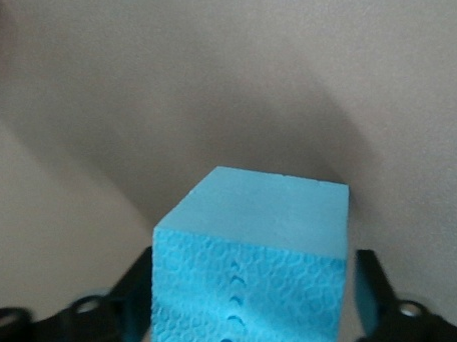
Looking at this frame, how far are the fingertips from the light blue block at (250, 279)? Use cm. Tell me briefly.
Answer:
The light blue block at (250, 279) is 5 centimetres away.
